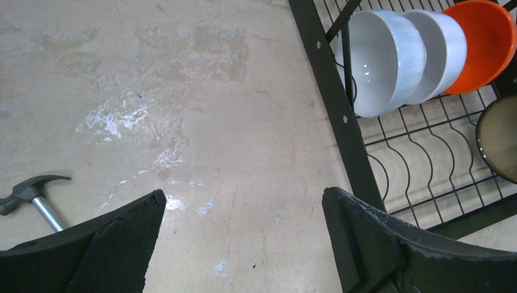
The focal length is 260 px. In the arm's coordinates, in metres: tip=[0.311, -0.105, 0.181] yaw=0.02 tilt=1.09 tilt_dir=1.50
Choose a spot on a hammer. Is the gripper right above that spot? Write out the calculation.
Hammer: at (27, 190)
Where the gripper would land: (230, 205)
Error right in the image ≈ -0.205 m
Error up in the image ≈ 0.011 m
Image right, in the arm's axes = (cos(yaw), sin(yaw)) = (cos(0.02), sin(0.02)) = (1.000, 0.020)
Image up, in the arm's axes = (-sin(yaw), cos(yaw)) = (-0.020, 1.000)
Move = error right · image right + error up · image up = -0.205 · (1.000, 0.020) + 0.011 · (-0.020, 1.000) = (-0.205, 0.007) m
Target = tip + move = (0.311, -0.105) + (-0.205, 0.007) = (0.106, -0.098) m
Length of the move = √((-0.205)² + 0.007²) = 0.205 m
Lined up (within 0.02 m)? 0.205 ≥ 0.02, so no
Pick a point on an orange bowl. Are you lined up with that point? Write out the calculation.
Orange bowl: at (485, 21)
Where the gripper would land: (230, 205)
Error right in the image ≈ 0.292 m
Error up in the image ≈ 0.217 m
Image right, in the arm's axes = (cos(yaw), sin(yaw)) = (cos(0.02), sin(0.02)) = (1.000, 0.020)
Image up, in the arm's axes = (-sin(yaw), cos(yaw)) = (-0.020, 1.000)
Move = error right · image right + error up · image up = 0.292 · (1.000, 0.020) + 0.217 · (-0.020, 1.000) = (0.288, 0.223) m
Target = tip + move = (0.311, -0.105) + (0.288, 0.223) = (0.599, 0.118) m
Length of the move = √(0.288² + 0.223²) = 0.364 m
Lined up (within 0.02 m)? 0.364 ≥ 0.02, so no
